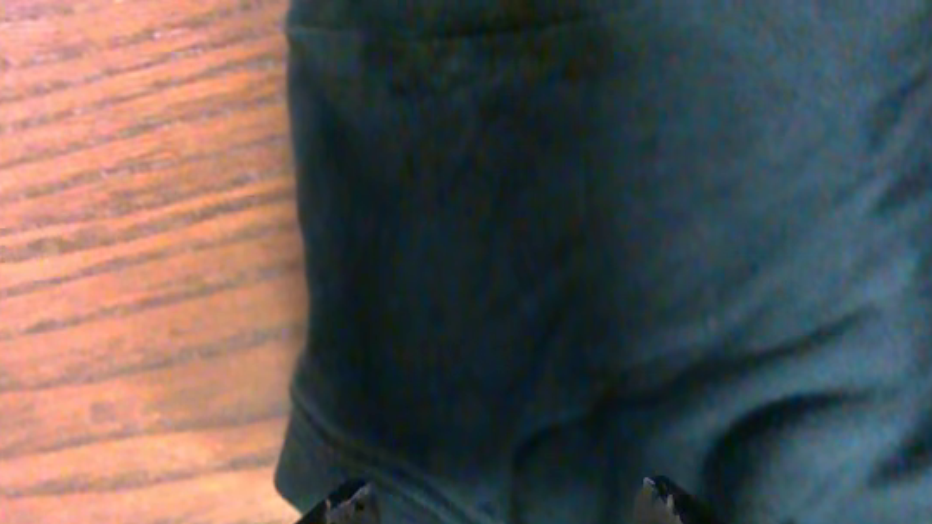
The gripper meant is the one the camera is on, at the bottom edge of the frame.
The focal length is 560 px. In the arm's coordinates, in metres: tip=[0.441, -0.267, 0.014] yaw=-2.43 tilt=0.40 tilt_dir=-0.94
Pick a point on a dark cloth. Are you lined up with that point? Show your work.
Dark cloth: at (678, 218)
Where the gripper would land: (500, 469)
Offset right in the picture ≈ 0.035 m
Offset up in the picture ≈ 0.051 m
Picture right, in the arm's axes = (cos(yaw), sin(yaw)) = (cos(-2.43), sin(-2.43)) = (-0.757, -0.653)
Picture up, in the arm's axes = (-sin(yaw), cos(yaw)) = (0.653, -0.757)
Move = offset right × picture right + offset up × picture up = 0.035 × (-0.757, -0.653) + 0.051 × (0.653, -0.757) = (0.007, -0.061) m
New position = tip + move = (0.441, -0.267) + (0.007, -0.061) = (0.448, -0.328) m
Length of the move = √(0.007² + (-0.061)²) = 0.061 m
Lined up (within 0.02 m)? 0.061 ≥ 0.02, so no
